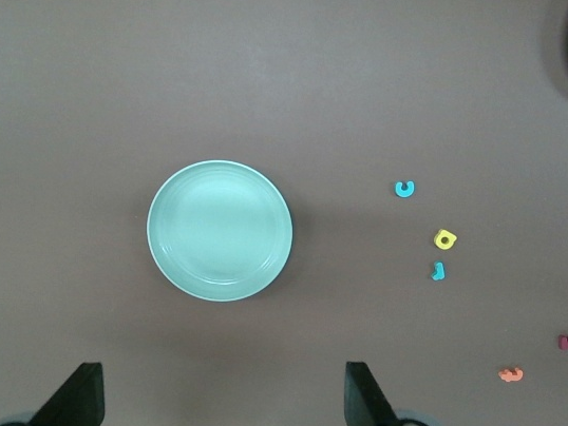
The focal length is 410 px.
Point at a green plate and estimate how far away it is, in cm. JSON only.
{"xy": [219, 219], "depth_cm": 57.2}
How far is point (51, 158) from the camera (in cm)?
56.9
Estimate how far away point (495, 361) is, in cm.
60.2
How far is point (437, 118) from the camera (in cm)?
53.2
